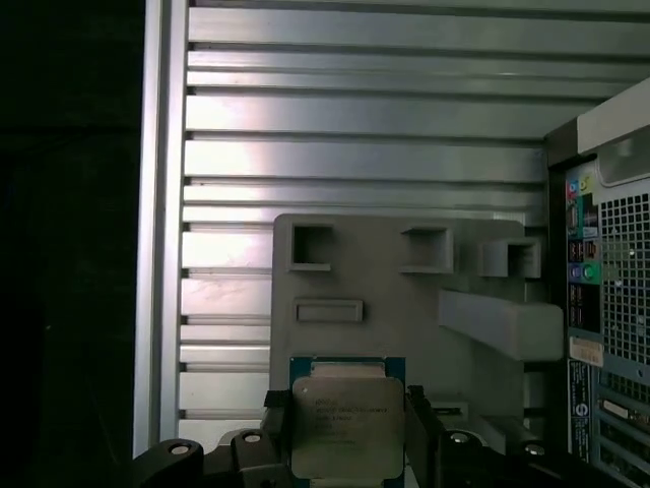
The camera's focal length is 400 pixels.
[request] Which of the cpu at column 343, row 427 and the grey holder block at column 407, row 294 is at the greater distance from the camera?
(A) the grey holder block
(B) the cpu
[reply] A
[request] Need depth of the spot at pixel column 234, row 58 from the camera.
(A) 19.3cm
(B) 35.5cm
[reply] B
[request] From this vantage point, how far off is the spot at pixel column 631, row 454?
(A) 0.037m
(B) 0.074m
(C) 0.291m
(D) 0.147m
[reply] C
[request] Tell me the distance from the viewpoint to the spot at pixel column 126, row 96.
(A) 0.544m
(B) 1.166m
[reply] B
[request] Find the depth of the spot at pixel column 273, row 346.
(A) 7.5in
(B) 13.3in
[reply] B
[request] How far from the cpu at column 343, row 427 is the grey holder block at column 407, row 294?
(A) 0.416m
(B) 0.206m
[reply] B
